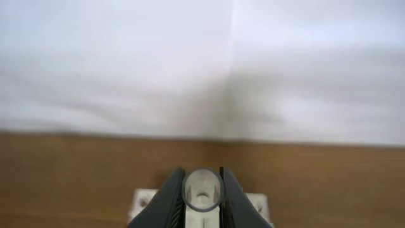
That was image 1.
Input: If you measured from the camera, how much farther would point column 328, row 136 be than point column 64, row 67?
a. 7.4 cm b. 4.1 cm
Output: a
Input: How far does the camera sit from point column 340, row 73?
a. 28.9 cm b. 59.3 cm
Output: a
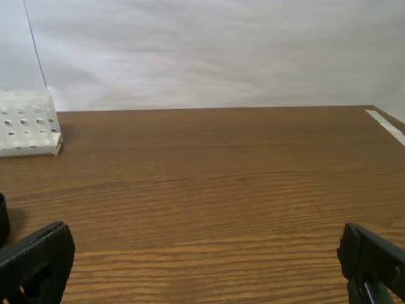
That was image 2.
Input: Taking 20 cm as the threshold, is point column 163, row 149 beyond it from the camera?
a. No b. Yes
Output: b
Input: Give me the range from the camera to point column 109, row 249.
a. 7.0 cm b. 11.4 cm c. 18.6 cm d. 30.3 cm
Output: d
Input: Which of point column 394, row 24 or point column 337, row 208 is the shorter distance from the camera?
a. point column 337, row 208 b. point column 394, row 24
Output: a
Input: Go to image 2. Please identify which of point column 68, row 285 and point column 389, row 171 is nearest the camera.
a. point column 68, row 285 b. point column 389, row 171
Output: a
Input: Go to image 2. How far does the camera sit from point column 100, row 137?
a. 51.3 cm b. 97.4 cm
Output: a
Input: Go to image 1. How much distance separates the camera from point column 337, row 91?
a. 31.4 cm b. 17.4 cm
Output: a
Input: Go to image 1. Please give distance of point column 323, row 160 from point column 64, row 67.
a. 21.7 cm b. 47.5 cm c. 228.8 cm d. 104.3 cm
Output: b
